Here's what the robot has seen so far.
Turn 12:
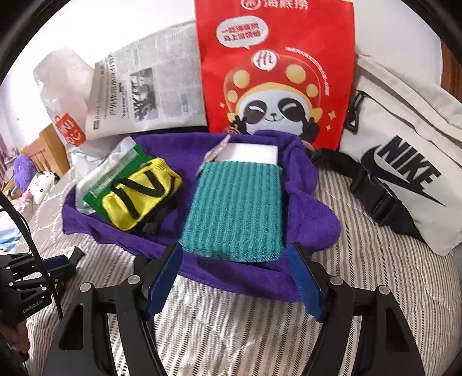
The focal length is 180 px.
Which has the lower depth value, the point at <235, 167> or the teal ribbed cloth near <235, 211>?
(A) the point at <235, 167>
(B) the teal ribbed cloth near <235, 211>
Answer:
(B)
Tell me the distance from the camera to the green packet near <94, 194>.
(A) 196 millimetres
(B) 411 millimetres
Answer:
(A)
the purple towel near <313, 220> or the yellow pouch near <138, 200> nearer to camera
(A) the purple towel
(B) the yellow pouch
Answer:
(A)
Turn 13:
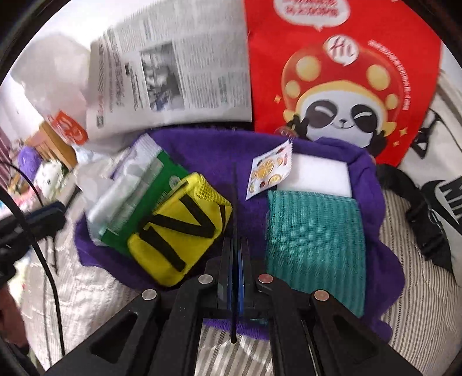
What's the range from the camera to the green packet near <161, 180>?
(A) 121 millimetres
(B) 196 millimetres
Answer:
(B)
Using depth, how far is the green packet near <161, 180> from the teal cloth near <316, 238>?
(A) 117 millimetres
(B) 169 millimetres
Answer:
(B)
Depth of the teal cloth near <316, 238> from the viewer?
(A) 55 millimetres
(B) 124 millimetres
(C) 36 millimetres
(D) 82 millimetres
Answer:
(B)
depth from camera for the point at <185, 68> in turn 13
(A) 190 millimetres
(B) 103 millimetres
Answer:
(A)
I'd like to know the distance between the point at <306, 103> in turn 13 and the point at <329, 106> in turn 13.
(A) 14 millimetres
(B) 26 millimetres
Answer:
(B)
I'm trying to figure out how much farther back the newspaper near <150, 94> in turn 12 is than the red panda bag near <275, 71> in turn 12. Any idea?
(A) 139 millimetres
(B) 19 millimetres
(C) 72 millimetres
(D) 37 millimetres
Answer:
(C)
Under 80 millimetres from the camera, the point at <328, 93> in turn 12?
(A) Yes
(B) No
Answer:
(B)
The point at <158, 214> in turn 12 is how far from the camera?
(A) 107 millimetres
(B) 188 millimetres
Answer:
(B)
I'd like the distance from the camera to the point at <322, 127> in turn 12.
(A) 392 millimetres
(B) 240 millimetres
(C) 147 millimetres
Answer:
(B)
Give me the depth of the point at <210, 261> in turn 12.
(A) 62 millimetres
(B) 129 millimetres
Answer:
(B)
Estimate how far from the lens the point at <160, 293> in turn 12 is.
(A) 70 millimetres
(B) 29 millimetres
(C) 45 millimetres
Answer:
(A)
